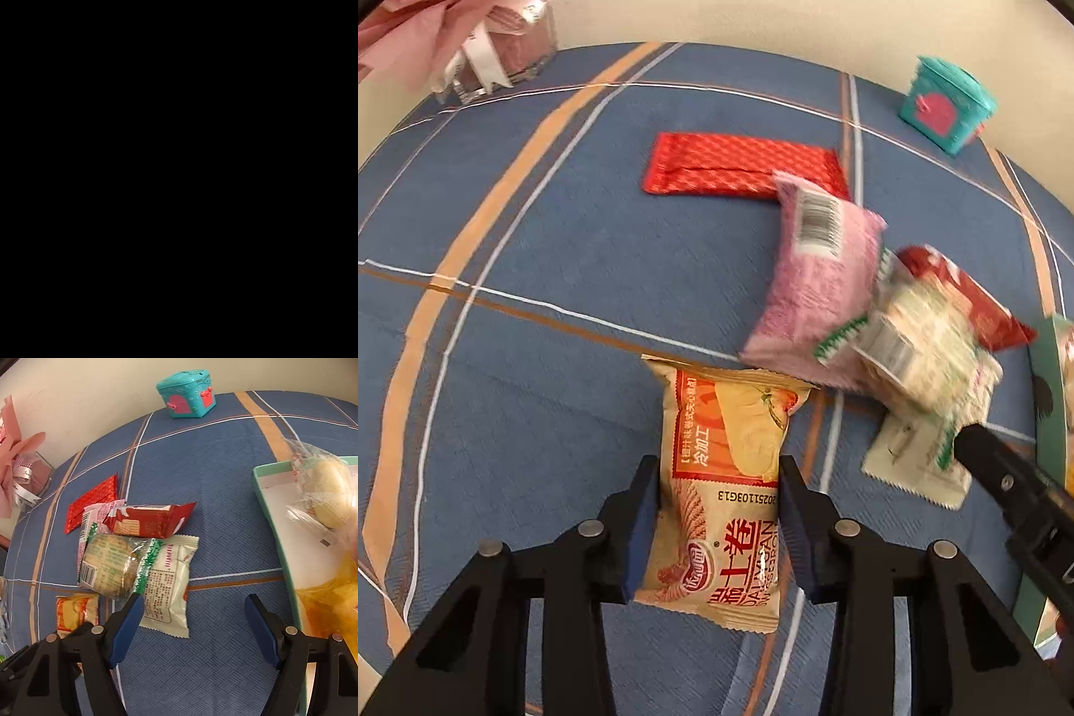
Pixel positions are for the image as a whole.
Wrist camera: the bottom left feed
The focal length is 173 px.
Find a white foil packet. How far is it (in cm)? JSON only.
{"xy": [168, 590], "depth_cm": 13.0}
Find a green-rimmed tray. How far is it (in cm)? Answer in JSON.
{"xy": [276, 531], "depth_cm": 10.9}
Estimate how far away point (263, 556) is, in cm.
13.4
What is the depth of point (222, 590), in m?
0.14
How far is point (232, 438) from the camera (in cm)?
18.8
